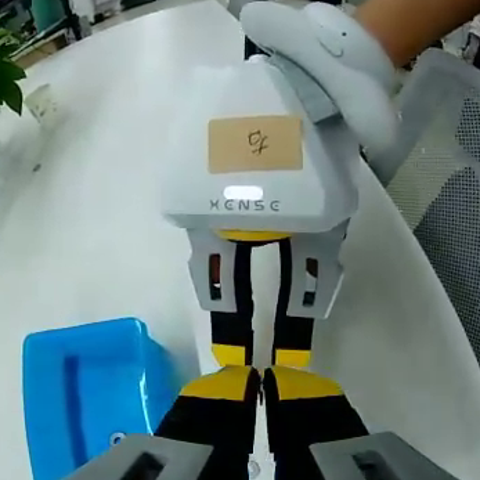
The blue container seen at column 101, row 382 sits 20.1 cm from the camera.
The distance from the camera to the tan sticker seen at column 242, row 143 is 7.6 cm.
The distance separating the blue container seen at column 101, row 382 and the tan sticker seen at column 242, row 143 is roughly 23.6 cm.
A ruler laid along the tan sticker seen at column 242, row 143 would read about 2.5 cm.
